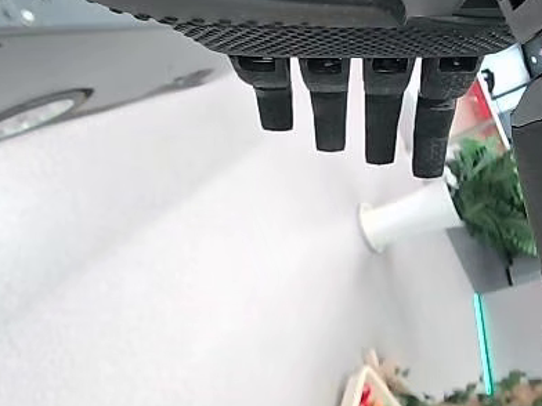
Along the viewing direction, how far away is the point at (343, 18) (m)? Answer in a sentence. From the viewpoint of this photo, the point at (343, 18) is 0.060 metres away.
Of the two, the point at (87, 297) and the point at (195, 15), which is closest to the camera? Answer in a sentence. Between the point at (87, 297) and the point at (195, 15), the one more in the foreground is the point at (195, 15).
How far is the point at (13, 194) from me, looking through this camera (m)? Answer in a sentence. In this image, the depth of the point at (13, 194) is roughly 0.780 metres.
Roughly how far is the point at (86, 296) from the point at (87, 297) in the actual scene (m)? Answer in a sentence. The actual distance between the point at (86, 296) and the point at (87, 297) is close to 0.004 metres.
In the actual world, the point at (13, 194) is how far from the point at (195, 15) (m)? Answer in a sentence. Taking depth into account, the point at (13, 194) and the point at (195, 15) are 0.819 metres apart.
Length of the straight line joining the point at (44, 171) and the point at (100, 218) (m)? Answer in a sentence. Measured in 3D, the distance from the point at (44, 171) to the point at (100, 218) is 0.125 metres.
